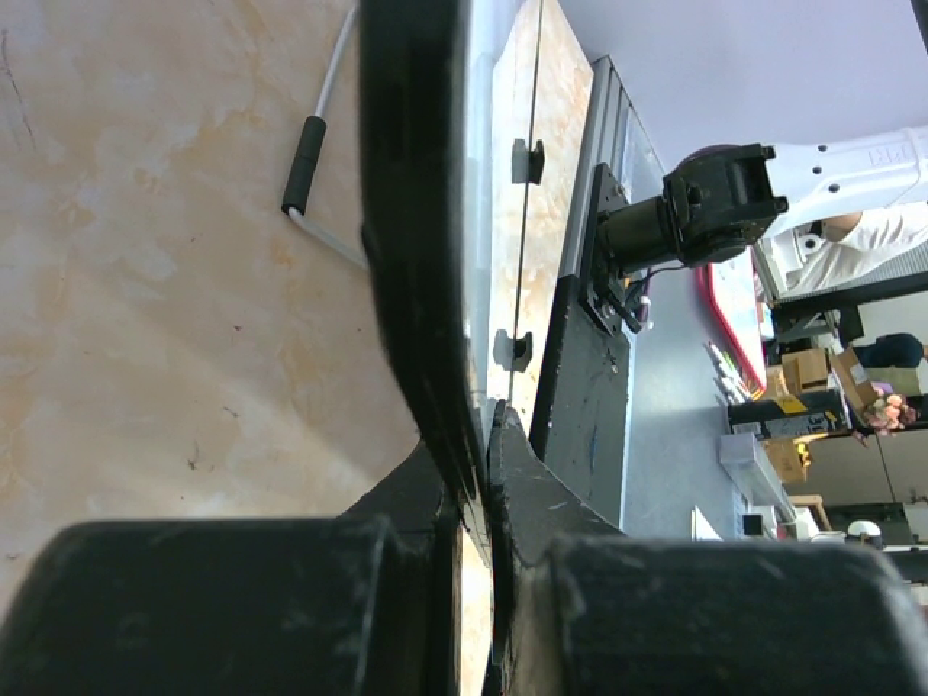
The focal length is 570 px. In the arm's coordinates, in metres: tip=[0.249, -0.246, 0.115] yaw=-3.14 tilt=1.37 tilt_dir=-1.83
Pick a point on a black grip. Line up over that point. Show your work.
Black grip: at (313, 129)
Spot straight below the gripper: (255, 464)
Offset right in the picture ≈ -0.001 m
Offset up in the picture ≈ 0.156 m
Picture right, in the arm's axes = (cos(yaw), sin(yaw)) = (cos(-3.14), sin(-3.14)) = (-1.000, -0.002)
Picture up, in the arm's axes = (-sin(yaw), cos(yaw)) = (0.002, -1.000)
Move = offset right · picture right + offset up · picture up = -0.001 · (-1.000, -0.002) + 0.156 · (0.002, -1.000) = (0.001, -0.156) m
New position = tip + move = (0.249, -0.246) + (0.001, -0.156) = (0.250, -0.402) m
Length of the move = √(0.001² + (-0.156)²) = 0.156 m
Already lined up (within 0.02 m)? 0.156 ≥ 0.02, so no
